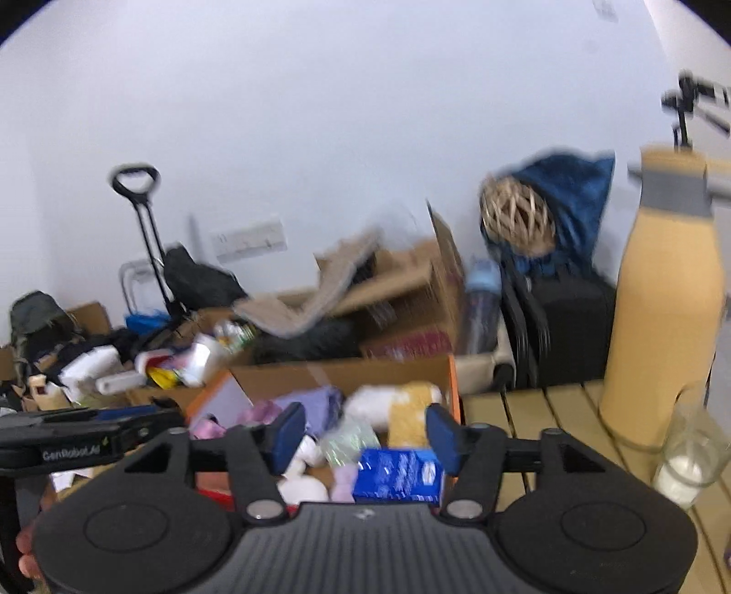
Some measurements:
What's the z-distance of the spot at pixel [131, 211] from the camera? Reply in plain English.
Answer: The spot at pixel [131, 211] is at a depth of 984 mm.
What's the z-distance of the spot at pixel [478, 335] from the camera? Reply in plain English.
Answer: The spot at pixel [478, 335] is at a depth of 527 mm.
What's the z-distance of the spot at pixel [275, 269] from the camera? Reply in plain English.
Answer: The spot at pixel [275, 269] is at a depth of 1017 mm.
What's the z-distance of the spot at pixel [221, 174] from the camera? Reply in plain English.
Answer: The spot at pixel [221, 174] is at a depth of 906 mm.
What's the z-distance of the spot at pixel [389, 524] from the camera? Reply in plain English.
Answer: The spot at pixel [389, 524] is at a depth of 53 mm.
